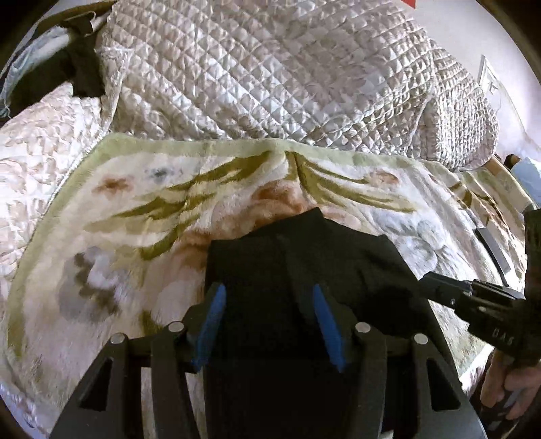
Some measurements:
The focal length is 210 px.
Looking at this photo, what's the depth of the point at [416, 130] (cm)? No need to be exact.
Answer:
44 cm
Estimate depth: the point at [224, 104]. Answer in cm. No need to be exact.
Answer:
36 cm
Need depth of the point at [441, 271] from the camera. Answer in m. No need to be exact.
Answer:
0.21 m
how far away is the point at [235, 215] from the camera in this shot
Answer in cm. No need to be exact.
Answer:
24 cm
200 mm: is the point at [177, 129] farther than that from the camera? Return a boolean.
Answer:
true
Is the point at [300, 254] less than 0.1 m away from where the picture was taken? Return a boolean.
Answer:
false
